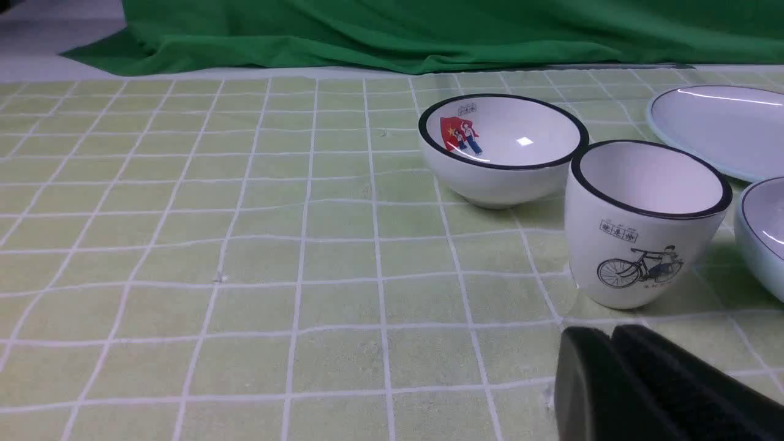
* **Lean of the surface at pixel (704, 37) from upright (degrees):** 33
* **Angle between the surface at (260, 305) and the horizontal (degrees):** 0
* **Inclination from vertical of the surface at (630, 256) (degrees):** 9
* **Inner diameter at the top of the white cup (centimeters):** 6.9
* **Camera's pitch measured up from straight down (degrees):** 54
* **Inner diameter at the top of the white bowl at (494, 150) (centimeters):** 10.4
